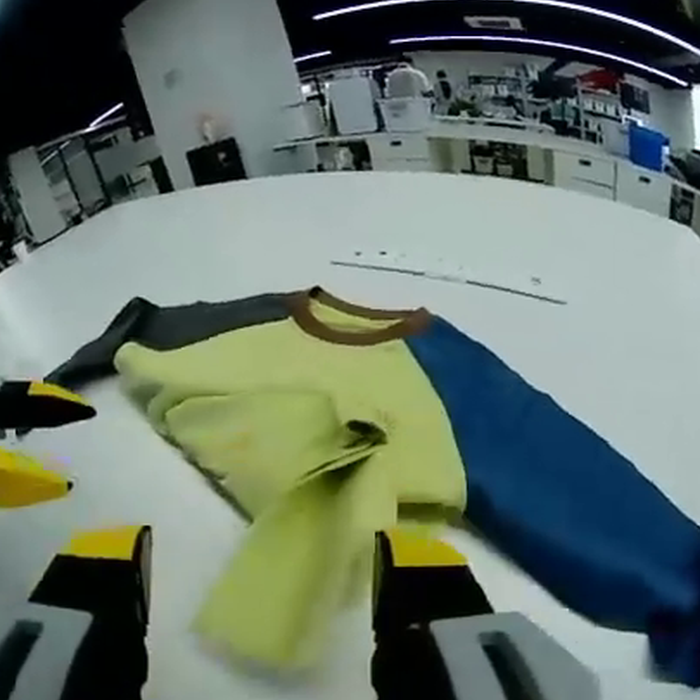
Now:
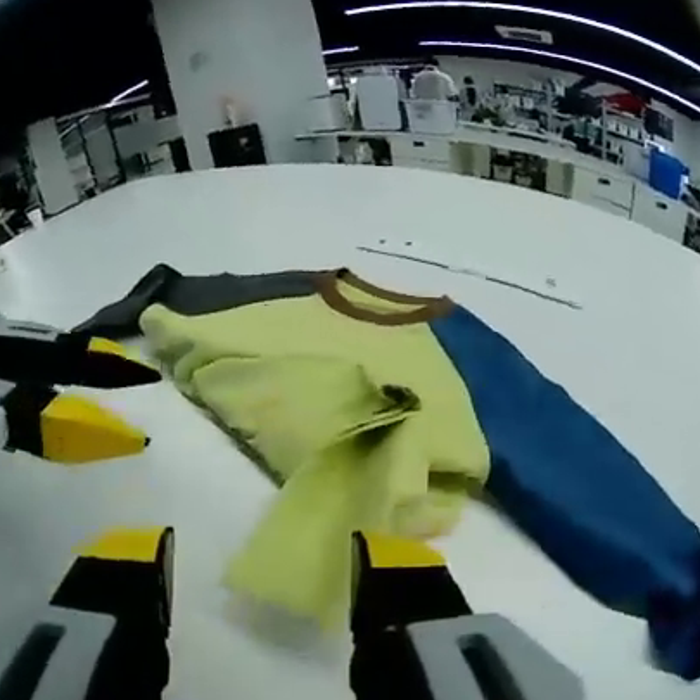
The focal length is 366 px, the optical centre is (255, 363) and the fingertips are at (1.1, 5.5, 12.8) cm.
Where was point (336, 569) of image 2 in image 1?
[301, 616]
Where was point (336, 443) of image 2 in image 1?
[298, 486]
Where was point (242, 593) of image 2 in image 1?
[210, 639]
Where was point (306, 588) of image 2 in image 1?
[272, 636]
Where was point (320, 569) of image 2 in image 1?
[285, 617]
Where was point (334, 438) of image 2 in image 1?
[296, 481]
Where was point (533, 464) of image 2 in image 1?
[515, 485]
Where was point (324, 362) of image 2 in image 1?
[294, 394]
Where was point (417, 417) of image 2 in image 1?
[384, 451]
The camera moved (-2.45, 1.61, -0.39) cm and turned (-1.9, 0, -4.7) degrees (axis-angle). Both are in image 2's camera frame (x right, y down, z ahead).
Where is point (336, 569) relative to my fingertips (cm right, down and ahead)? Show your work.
In image 1: (301, 616)
Lens distortion: too large to triangulate
Depth by eye ≈ 14.4 cm
Right of the camera ≈ 3.7 cm
Down from the camera ≈ 9.3 cm
Offset = (right, down, depth) - fingertips = (3.7, 9.3, 14.4) - (1.1, 5.5, 12.8) = (2.6, 3.8, 1.6) cm
Between the fingers? no
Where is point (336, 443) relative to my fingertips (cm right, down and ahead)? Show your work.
In image 1: (298, 486)
Lens distortion: small
Without the rotation = (298, 486) rotated by (1.9, 0, 4.7) degrees = (288, 476)
Parallax in x = 288 - 336 = -48 px
Pixels from centre = 288 - 255 = 33 px
Depth = (focal length · move right - pixels from centre · move ahead) / parallax = (366 · (-2.45) - 33 · (-0.39)) / (-48) = (-896.7 - (-12.87)) / (-48) = -883.83 / (-48) = 18.4 cm
Right of the camera = (x - centre x) · depth / focal length = (336 - 255) · 18.4 / 366 = 4.1 cm
Down from the camera = (y - centre y) · depth / focal length = (443 - 363) · 18.4 / 366 = 4.0 cm
Offset = (right, down, depth) - fingertips = (4.1, 4.0, 18.4) - (1.1, 5.5, 12.8) = (3.0, -1.5, 5.6) cm
Between the fingers? no
